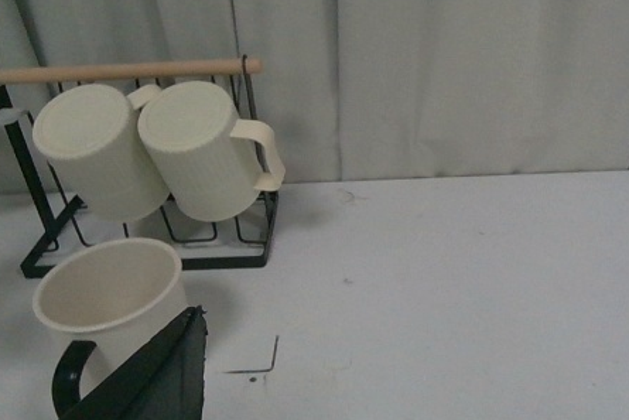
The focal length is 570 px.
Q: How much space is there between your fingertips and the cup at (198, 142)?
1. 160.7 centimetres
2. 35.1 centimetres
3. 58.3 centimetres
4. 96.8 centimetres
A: 2. 35.1 centimetres
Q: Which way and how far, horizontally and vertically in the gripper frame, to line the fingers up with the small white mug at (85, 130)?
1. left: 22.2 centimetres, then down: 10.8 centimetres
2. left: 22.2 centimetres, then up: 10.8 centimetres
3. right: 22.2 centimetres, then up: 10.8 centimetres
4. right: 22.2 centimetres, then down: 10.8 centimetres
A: 1. left: 22.2 centimetres, then down: 10.8 centimetres
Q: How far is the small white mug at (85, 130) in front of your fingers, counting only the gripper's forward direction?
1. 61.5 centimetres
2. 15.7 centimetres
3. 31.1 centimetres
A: 3. 31.1 centimetres
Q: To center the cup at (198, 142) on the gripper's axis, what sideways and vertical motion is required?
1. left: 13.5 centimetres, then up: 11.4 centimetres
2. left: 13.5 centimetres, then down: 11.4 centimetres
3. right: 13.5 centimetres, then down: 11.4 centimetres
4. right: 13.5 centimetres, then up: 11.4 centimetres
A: 2. left: 13.5 centimetres, then down: 11.4 centimetres
